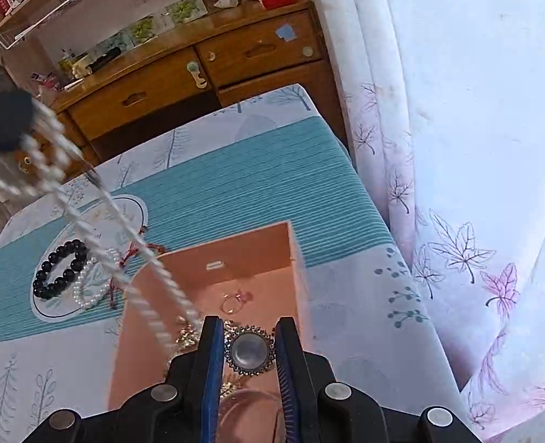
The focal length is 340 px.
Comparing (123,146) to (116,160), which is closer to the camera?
(116,160)

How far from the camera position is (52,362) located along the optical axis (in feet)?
0.867

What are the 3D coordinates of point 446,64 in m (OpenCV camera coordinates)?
(0.149, -0.134, 0.233)

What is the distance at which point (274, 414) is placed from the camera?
0.181 metres

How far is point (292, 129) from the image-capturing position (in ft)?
1.361

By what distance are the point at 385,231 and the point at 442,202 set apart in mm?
137

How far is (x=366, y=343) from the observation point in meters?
0.202

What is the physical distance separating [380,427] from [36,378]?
0.352 m

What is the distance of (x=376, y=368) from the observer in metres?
0.188

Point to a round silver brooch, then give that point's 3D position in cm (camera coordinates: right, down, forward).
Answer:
(250, 354), at (-0.8, 4.9, 11.6)

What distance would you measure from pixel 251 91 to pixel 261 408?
36.66 inches

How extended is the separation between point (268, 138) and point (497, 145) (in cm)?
27.2

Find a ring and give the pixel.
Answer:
(233, 301)

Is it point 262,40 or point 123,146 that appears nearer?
point 262,40

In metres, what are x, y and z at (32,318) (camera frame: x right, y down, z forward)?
(-0.297, 0.116, 0.324)

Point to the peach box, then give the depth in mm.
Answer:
(249, 254), 251 mm

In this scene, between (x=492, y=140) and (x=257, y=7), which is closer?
(x=492, y=140)

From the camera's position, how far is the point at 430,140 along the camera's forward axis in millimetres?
312

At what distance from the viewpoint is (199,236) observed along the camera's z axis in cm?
32.7

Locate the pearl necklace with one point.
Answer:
(79, 289)

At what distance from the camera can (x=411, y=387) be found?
0.563 feet
